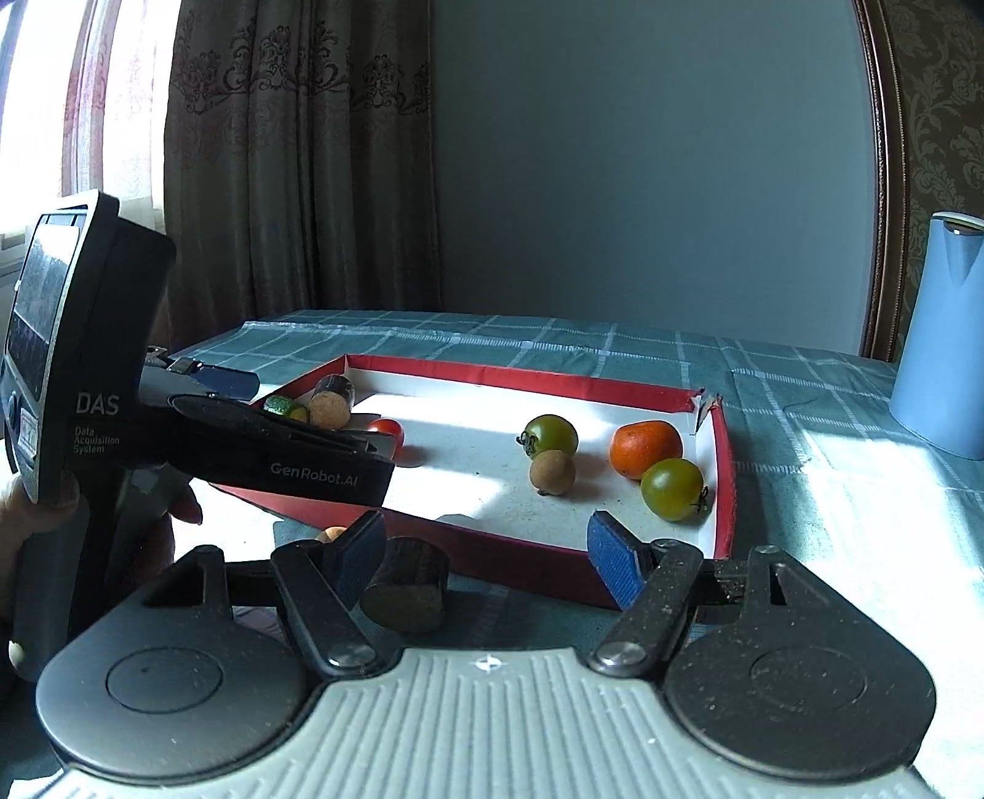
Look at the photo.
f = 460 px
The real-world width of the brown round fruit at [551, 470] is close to 27 millimeters.
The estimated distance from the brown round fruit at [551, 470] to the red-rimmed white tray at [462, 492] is 56 millimeters.
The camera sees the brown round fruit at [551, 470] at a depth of 262 millimeters.
